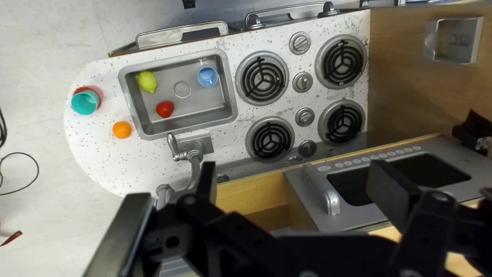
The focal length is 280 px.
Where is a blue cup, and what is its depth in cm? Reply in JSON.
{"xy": [207, 76], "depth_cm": 67.1}
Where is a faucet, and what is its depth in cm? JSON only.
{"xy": [194, 147], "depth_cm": 67.4}
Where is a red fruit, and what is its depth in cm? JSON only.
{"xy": [165, 109], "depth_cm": 71.1}
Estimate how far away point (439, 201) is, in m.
0.103
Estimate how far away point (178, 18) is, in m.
1.106
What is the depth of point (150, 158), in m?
0.714
